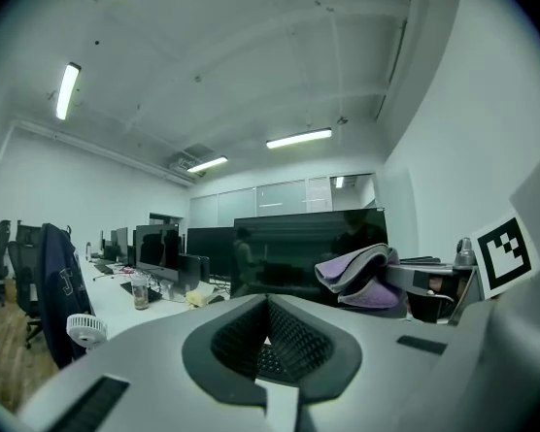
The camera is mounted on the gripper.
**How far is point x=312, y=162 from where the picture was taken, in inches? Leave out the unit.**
130.2

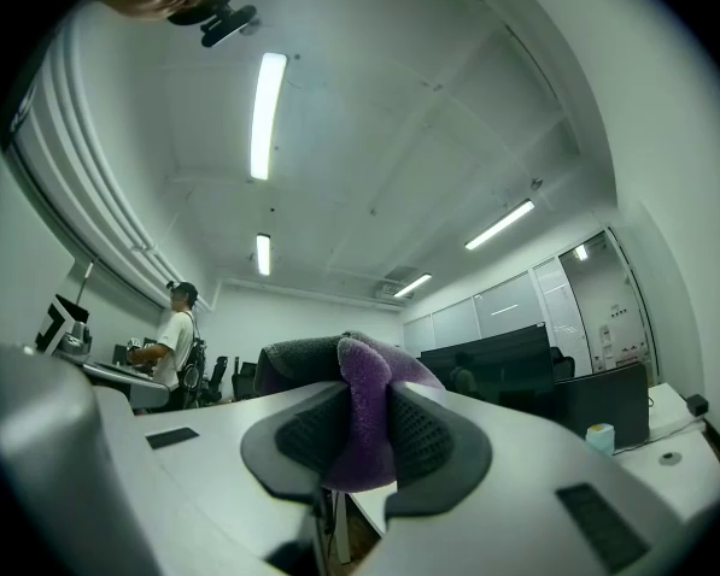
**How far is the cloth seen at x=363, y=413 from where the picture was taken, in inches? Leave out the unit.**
3.5

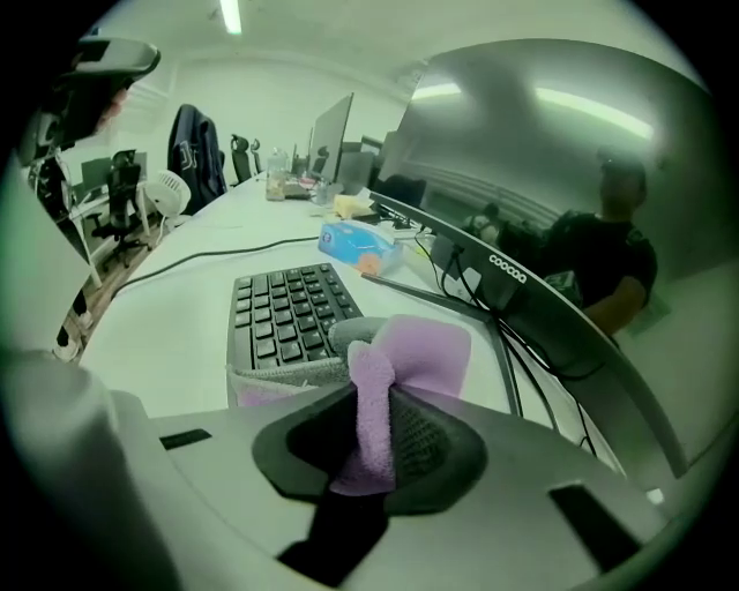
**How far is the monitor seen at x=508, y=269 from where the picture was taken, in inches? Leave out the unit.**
5.9

